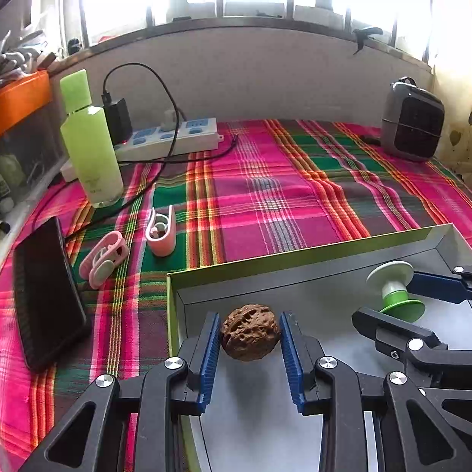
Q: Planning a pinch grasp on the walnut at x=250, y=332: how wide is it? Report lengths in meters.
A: About 0.03 meters.
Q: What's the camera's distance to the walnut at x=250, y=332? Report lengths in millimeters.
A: Estimated at 102 millimeters.
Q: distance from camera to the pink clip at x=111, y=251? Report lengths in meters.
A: The camera is 0.16 meters from the pink clip at x=111, y=251.
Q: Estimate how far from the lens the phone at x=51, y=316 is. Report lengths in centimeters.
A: Close to 13 centimeters.
